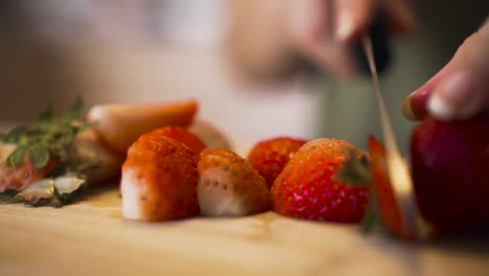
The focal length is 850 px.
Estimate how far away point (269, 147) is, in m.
0.335
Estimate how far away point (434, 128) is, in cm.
27.3
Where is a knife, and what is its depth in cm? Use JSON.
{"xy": [395, 159], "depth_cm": 26.7}
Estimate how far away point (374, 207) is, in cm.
25.7
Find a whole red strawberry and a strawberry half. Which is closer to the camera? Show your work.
Whole red strawberry: pixel (320, 184), depth ≈ 28.9 cm
Strawberry half: pixel (383, 188), depth ≈ 25.7 cm
Comparison: 25.7 < 28.9
Answer: strawberry half
